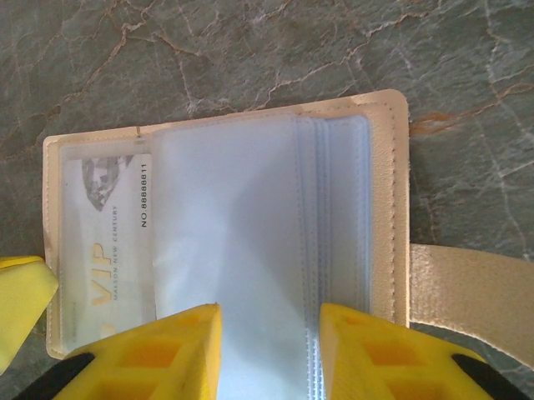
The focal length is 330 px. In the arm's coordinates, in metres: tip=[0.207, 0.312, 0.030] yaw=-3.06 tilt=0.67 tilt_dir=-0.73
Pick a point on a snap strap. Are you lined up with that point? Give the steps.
Snap strap: at (467, 287)
Spot straight below the gripper: (279, 314)
Gap right in the image ≈ 0.049 m
Gap up in the image ≈ 0.011 m
Image right, in the arm's axes = (cos(yaw), sin(yaw)) = (cos(-3.06), sin(-3.06)) = (-0.997, -0.082)
Image up, in the arm's axes = (-sin(yaw), cos(yaw)) = (0.082, -0.997)
Move = gap right × image right + gap up × image up = 0.049 × (-0.997, -0.082) + 0.011 × (0.082, -0.997) = (-0.048, -0.015) m
New position = tip + move = (0.207, 0.312) + (-0.048, -0.015) = (0.159, 0.297) m
Distance to move = √((-0.048)² + (-0.015)²) = 0.050 m
Lined up (within 0.02 m)? 0.050 ≥ 0.02, so no
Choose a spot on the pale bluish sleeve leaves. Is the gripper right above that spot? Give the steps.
Pale bluish sleeve leaves: at (242, 233)
Spot straight below the gripper: (279, 314)
Gap right in the image ≈ -0.012 m
Gap up in the image ≈ 0.023 m
Image right, in the arm's axes = (cos(yaw), sin(yaw)) = (cos(-3.06), sin(-3.06)) = (-0.997, -0.082)
Image up, in the arm's axes = (-sin(yaw), cos(yaw)) = (0.082, -0.997)
Move = gap right × image right + gap up × image up = -0.012 × (-0.997, -0.082) + 0.023 × (0.082, -0.997) = (0.014, -0.022) m
New position = tip + move = (0.207, 0.312) + (0.014, -0.022) = (0.221, 0.290) m
Distance to move = √(0.014² + (-0.022)²) = 0.026 m
Lined up (within 0.02 m)? 0.026 ≥ 0.02, so no
